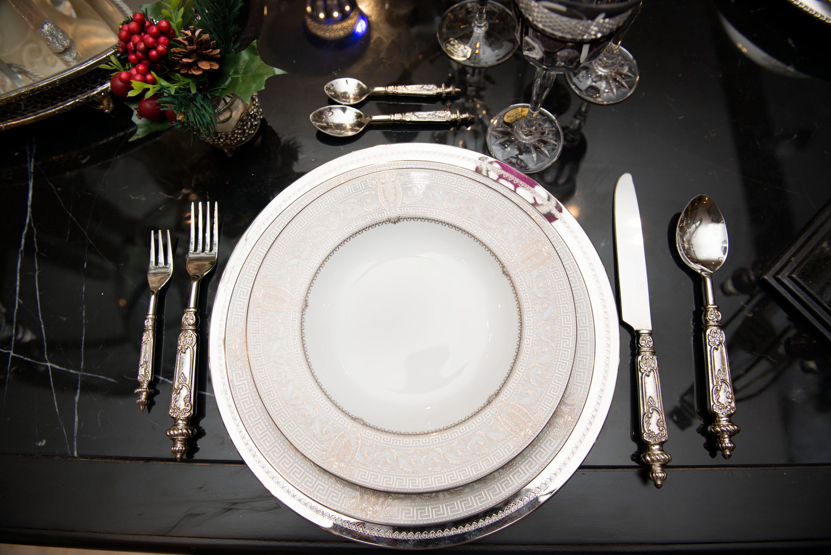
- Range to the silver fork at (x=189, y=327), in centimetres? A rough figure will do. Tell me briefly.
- 43 cm from the camera.
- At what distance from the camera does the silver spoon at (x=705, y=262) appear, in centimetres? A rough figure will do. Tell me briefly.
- Roughly 44 cm from the viewpoint.
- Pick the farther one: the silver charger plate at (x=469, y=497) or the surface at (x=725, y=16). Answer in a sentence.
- It's the surface at (x=725, y=16).
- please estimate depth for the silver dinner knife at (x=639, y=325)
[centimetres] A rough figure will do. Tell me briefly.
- 42 cm or so.
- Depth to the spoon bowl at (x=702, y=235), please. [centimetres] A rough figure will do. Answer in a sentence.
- It's 45 cm away.
